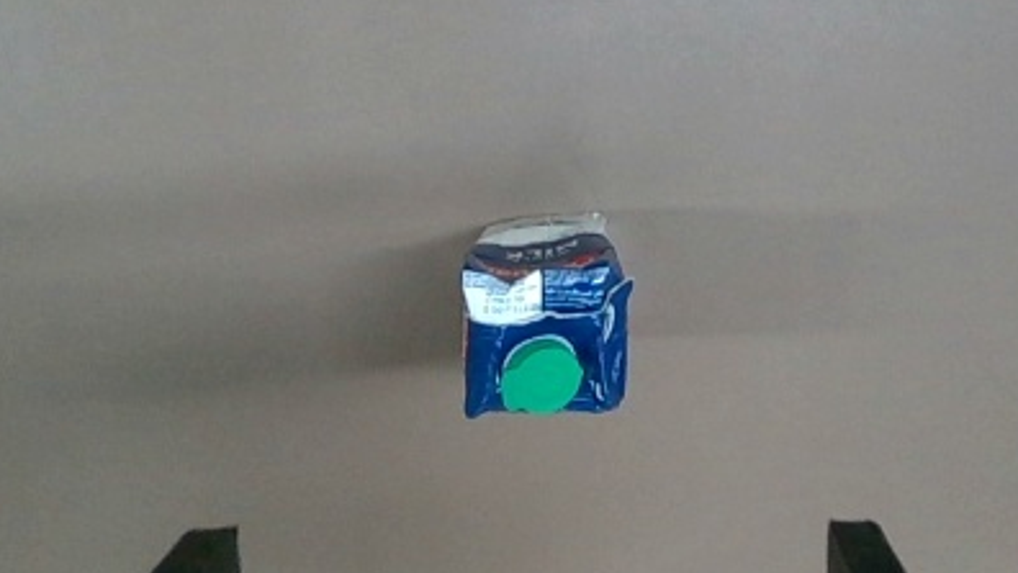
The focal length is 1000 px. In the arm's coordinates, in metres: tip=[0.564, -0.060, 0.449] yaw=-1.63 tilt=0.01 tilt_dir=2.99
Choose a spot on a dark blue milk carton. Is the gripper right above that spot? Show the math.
Dark blue milk carton: pixel (546, 283)
Where the gripper would land: (575, 188)
Error right in the picture: about -0.009 m
Error up in the picture: about -0.015 m
Picture right, in the arm's axes = (cos(yaw), sin(yaw)) = (cos(-1.63), sin(-1.63)) = (-0.059, -0.998)
Picture up, in the arm's axes = (-sin(yaw), cos(yaw)) = (0.998, -0.059)
Move = error right * picture right + error up * picture up = -0.009 * (-0.059, -0.998) + (-0.015) * (0.998, -0.059) = (-0.014, 0.010) m
Goal = tip + move = (0.564, -0.060) + (-0.014, 0.010) = (0.550, -0.050) m
Distance to move = sqrt((-0.014)^2 + 0.010^2) = 0.017 m
Lined up (within 0.02 m)? 0.017 < 0.02, so yes
